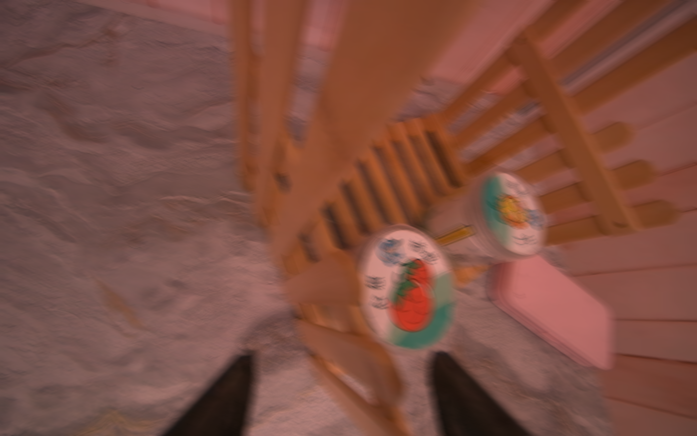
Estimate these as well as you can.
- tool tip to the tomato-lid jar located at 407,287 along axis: 6.7cm
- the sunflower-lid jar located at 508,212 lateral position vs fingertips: 14.7cm right
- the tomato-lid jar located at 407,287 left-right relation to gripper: right
